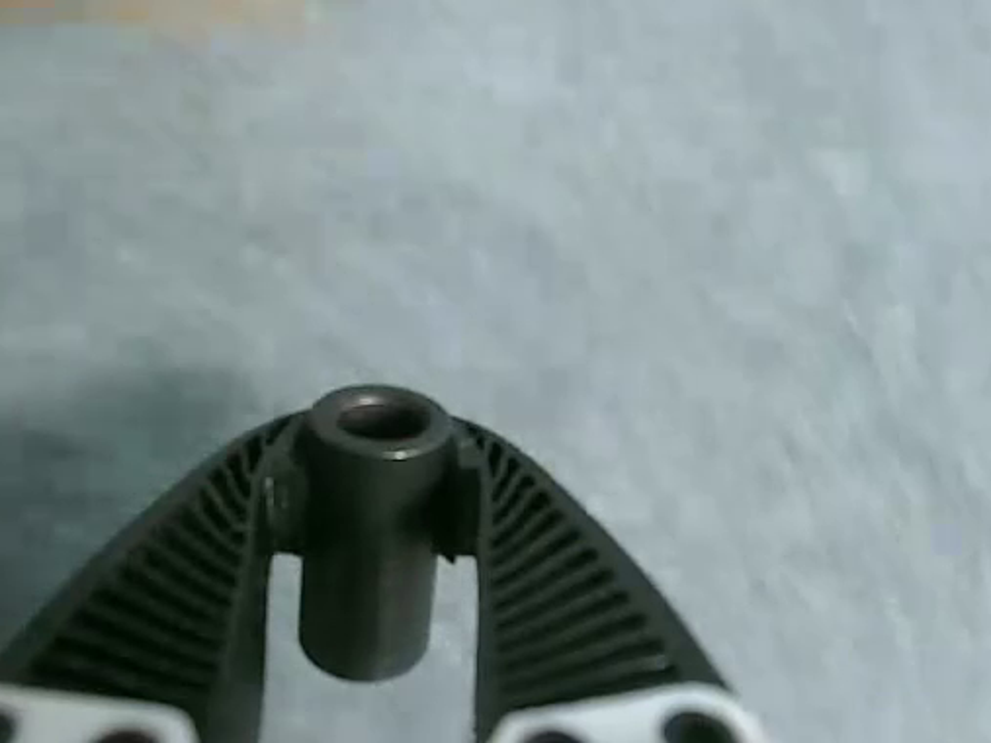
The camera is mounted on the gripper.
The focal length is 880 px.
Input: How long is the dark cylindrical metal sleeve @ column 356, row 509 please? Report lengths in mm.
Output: Roughly 39 mm at its longest.
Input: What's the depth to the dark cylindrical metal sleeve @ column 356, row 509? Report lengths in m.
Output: Depth: 0.110 m.
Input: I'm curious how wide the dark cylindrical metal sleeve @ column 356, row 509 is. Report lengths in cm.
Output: I'd put it at 1.7 cm.
